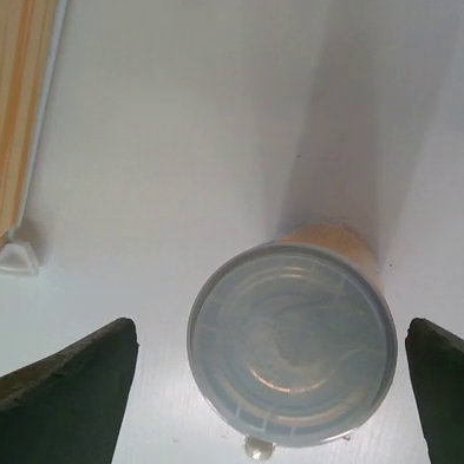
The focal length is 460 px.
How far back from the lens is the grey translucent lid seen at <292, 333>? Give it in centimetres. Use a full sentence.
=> Seen from the camera, the grey translucent lid seen at <292, 333> lies at a depth of 13.9 cm.
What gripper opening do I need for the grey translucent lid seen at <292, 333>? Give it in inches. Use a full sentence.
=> For the grey translucent lid seen at <292, 333>, the width is 2.5 in.
